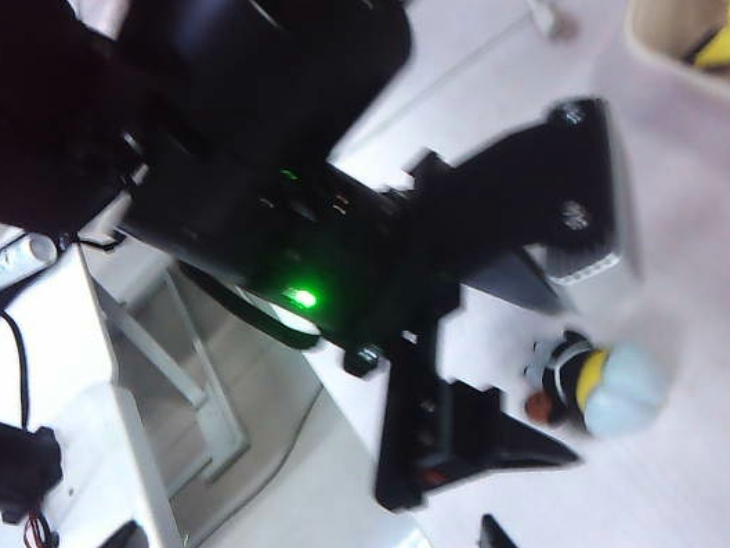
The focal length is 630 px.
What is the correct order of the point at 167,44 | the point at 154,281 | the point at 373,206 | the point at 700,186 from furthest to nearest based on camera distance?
1. the point at 154,281
2. the point at 700,186
3. the point at 373,206
4. the point at 167,44

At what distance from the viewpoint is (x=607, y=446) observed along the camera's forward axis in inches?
10.89

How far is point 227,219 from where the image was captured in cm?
19.2

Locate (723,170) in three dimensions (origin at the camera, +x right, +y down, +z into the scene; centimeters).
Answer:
(17.4, -5.0, 30.5)

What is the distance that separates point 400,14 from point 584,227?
0.077 meters

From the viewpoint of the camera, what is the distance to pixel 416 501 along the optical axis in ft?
0.638

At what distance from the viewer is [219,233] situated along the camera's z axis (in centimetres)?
19.7

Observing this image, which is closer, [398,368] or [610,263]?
[610,263]

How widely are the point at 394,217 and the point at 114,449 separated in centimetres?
32.6

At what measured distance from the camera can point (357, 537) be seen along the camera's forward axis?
123.1cm

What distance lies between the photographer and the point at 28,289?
4.656ft

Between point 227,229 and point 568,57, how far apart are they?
285 millimetres

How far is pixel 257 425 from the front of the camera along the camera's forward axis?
149.9cm

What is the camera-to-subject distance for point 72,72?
0.168 metres

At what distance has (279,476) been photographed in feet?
4.582

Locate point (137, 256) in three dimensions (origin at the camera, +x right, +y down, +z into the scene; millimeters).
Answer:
(-757, -57, 2115)

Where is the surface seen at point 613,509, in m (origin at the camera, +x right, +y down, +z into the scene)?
(0.105, 0.100, 0.265)

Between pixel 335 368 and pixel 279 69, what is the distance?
25.3 cm

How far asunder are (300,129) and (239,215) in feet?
0.123

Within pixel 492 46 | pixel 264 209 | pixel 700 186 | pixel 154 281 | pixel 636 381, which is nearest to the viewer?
pixel 264 209

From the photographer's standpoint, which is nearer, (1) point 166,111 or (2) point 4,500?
(1) point 166,111

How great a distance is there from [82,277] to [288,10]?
4.283 ft
